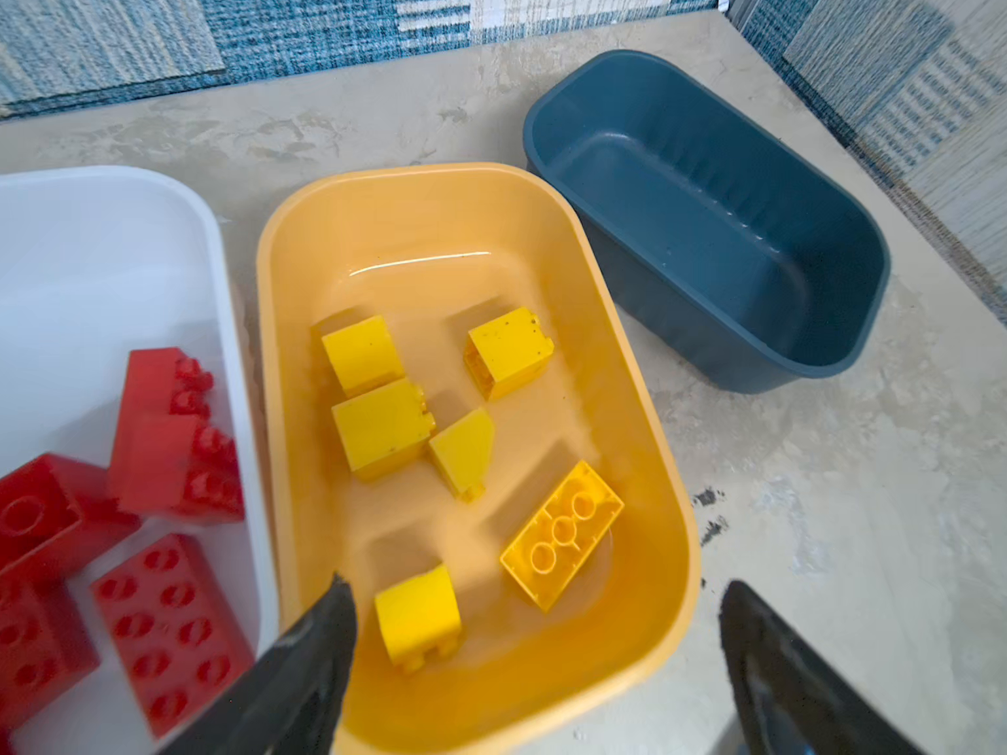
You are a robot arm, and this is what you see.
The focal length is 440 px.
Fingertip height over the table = 15 cm
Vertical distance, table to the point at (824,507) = 0 cm
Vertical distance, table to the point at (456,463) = 4 cm
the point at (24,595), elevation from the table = 2 cm
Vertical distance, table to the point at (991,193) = 3 cm
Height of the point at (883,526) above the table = 0 cm
